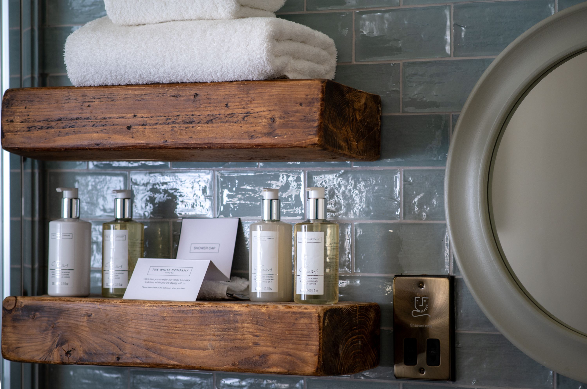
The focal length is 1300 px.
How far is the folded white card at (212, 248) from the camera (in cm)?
192.1
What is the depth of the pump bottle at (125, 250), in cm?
188.2
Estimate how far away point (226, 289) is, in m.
1.860
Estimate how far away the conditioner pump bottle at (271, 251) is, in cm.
181.8
